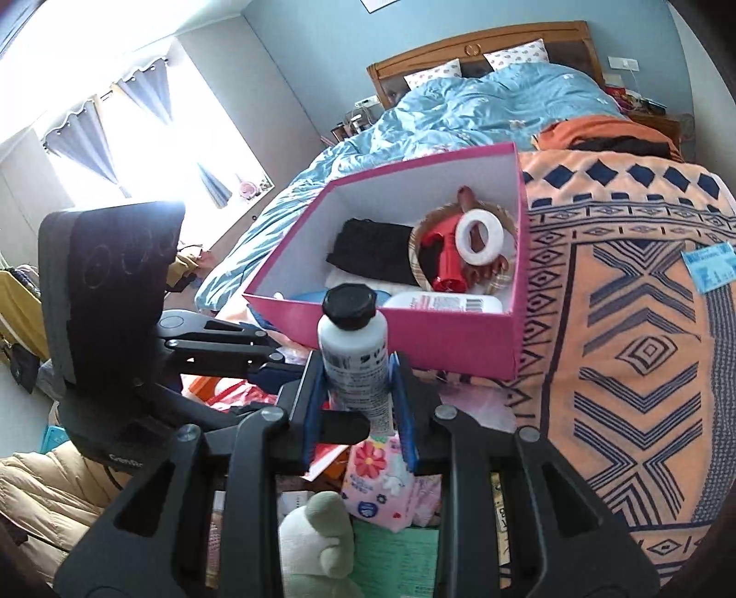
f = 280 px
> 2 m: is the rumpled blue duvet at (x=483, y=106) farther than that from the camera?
No
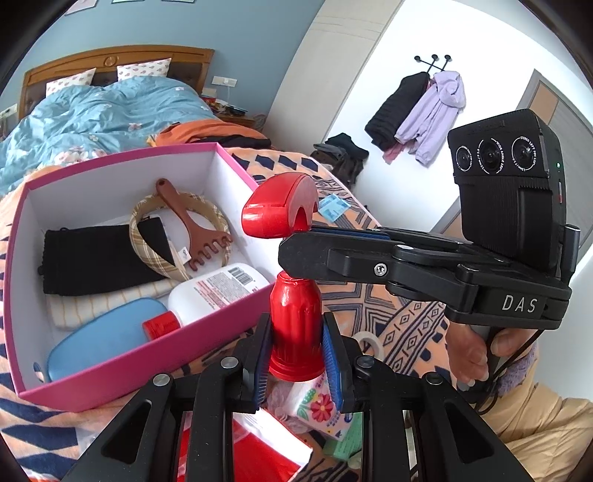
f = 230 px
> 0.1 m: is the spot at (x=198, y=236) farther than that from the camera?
Yes
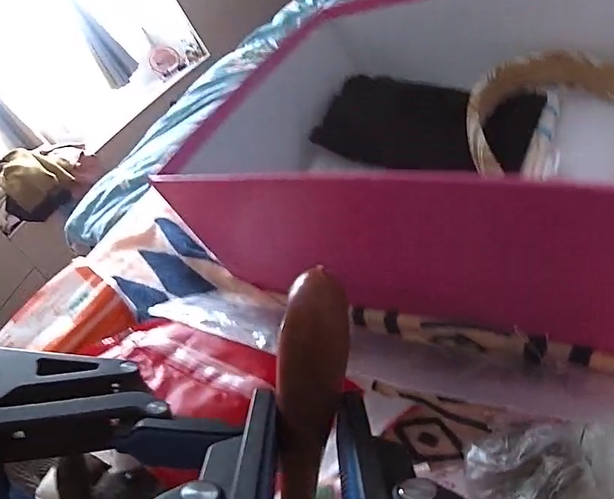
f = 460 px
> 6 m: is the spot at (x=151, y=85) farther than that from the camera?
No
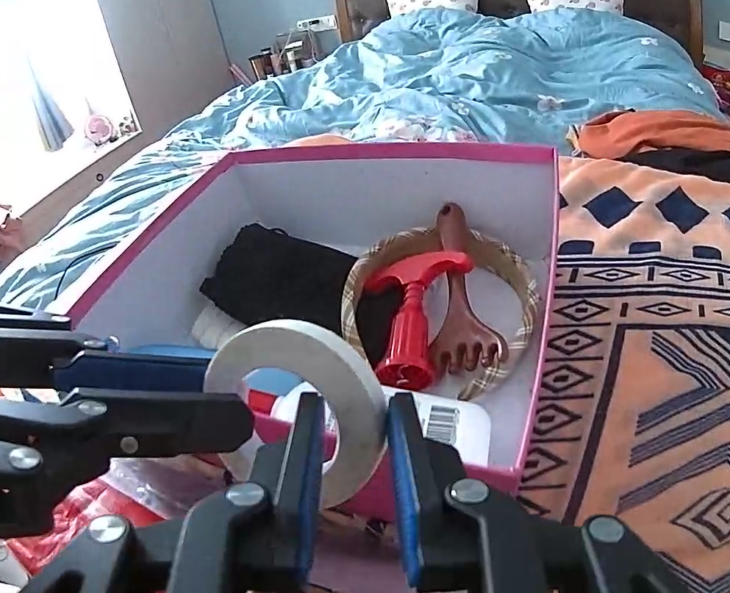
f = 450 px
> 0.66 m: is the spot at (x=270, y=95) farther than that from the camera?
Yes
